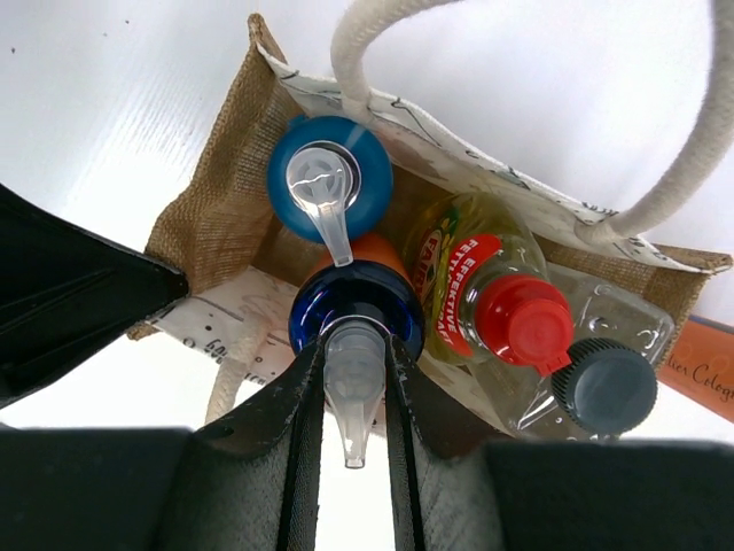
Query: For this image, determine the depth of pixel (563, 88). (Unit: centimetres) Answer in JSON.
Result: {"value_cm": 31.9}
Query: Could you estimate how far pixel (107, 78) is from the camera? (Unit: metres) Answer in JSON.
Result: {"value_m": 0.312}
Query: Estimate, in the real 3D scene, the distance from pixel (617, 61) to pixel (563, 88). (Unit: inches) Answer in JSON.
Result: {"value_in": 1.7}
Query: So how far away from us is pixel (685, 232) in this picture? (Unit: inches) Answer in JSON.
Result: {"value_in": 13.3}
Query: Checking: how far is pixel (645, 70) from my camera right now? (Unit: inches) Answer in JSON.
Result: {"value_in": 12.5}
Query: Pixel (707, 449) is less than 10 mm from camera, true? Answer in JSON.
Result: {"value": false}
